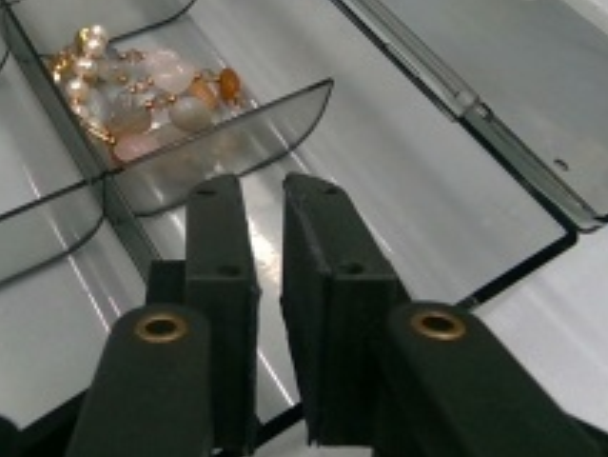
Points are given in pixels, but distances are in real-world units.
Please estimate how far point (47, 38) lies from point (264, 129). Round it.
Around 6 centimeters, point to point.
Which is farther out, point (546, 229) or point (152, 132)?
Point (152, 132) is the farther one.
camera to point (264, 129) distance pls
Round it.
I'd estimate 15 centimeters.
what depth is point (161, 95) at
Round it.
Roughly 15 centimeters from the viewpoint.
